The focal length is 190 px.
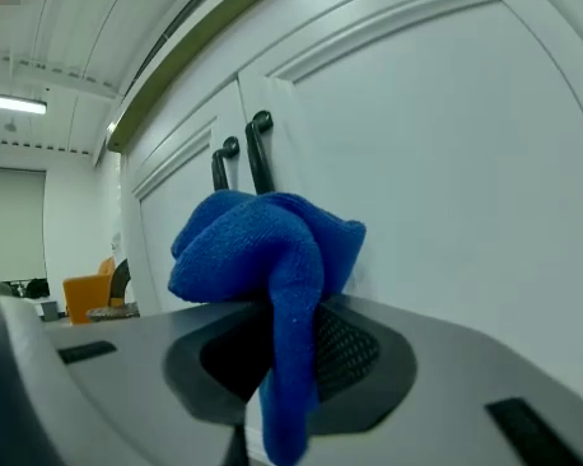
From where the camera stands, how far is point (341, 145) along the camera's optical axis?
11.3 cm

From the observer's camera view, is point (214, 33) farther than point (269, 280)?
Yes

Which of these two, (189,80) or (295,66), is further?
(189,80)

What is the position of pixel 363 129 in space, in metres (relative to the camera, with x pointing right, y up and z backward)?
(0.046, 0.065, -0.105)

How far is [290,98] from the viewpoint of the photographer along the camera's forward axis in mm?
123

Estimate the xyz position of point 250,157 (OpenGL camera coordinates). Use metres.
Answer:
(-0.028, 0.051, -0.121)

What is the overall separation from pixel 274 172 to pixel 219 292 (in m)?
0.088

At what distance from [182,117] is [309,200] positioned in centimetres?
19.5

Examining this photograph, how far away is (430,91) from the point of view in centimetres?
8.1

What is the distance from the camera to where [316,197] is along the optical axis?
126 mm

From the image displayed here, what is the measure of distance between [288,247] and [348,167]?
6.6 cm

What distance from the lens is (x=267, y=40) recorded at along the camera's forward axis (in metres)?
0.122

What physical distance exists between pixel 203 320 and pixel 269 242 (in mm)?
43

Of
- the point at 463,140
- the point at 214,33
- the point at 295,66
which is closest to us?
the point at 463,140

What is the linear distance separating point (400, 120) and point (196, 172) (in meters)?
0.192

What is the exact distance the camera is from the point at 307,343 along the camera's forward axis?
0.095 meters

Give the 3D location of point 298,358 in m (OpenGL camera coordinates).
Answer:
(0.003, -0.067, -0.096)

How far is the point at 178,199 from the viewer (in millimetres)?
204

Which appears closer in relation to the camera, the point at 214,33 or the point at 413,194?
the point at 413,194

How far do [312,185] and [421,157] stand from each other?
7.1cm

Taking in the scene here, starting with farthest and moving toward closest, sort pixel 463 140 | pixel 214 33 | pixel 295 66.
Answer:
1. pixel 214 33
2. pixel 295 66
3. pixel 463 140

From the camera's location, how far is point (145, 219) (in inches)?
10.02

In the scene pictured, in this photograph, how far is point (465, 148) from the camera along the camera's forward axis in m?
0.079
